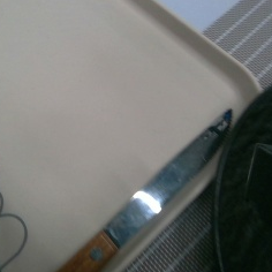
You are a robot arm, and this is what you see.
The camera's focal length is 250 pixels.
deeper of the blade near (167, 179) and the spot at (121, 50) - The spot at (121, 50).
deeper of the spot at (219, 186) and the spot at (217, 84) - The spot at (217, 84).
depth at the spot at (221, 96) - 0.173 metres.
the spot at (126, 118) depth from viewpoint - 0.160 metres.
